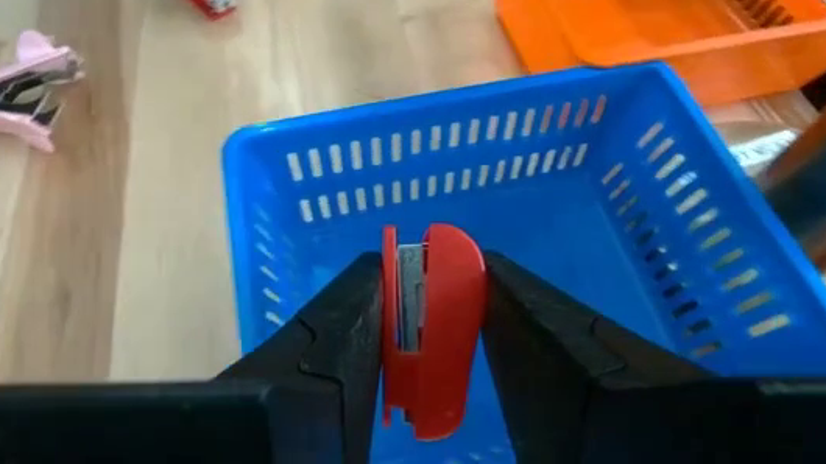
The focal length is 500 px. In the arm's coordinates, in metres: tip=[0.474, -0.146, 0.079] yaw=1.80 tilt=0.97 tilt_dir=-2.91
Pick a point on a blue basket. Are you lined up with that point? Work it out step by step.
Blue basket: at (535, 154)
Going straight down, the gripper lands at: (436, 269)
Offset right in the picture: about 0.046 m
Offset up in the picture: about 0.075 m
Picture right, in the arm's axes = (cos(yaw), sin(yaw)) = (cos(1.80), sin(1.80)) = (-0.227, 0.974)
Picture up, in the arm's axes = (-sin(yaw), cos(yaw)) = (-0.974, -0.227)
Move = offset right * picture right + offset up * picture up = 0.046 * (-0.227, 0.974) + 0.075 * (-0.974, -0.227) = (-0.083, 0.028) m
Goal = tip + move = (0.474, -0.146) + (-0.083, 0.028) = (0.391, -0.118) m
Length of the move = sqrt((-0.083)^2 + 0.028^2) = 0.088 m
Lined up (within 0.02 m)? 0.088 >= 0.02, so no
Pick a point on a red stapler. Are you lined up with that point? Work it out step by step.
Red stapler: at (429, 312)
Going straight down, the gripper lands at: (436, 269)
Offset right in the picture: about -0.003 m
Offset up in the picture: about -0.013 m
Picture right, in the arm's axes = (cos(yaw), sin(yaw)) = (cos(1.80), sin(1.80)) = (-0.227, 0.974)
Picture up, in the arm's axes = (-sin(yaw), cos(yaw)) = (-0.974, -0.227)
Move = offset right * picture right + offset up * picture up = -0.003 * (-0.227, 0.974) + (-0.013) * (-0.974, -0.227) = (0.013, 0.000) m
Goal = tip + move = (0.474, -0.146) + (0.013, 0.000) = (0.487, -0.146) m
Length of the move = sqrt(0.013^2 + 0.000^2) = 0.013 m
Lined up (within 0.02 m)? 0.013 < 0.02, so yes
